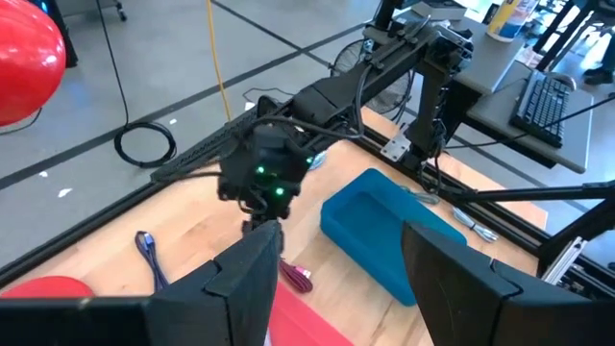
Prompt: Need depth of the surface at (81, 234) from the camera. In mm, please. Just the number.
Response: 527

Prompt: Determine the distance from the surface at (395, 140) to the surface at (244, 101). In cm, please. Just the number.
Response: 164.7

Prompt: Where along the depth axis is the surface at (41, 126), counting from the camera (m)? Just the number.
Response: 1.750

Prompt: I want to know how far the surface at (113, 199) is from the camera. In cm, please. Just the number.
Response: 153.3

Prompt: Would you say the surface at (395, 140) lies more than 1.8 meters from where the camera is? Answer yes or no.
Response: No.

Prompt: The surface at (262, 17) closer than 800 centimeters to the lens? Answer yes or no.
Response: Yes.

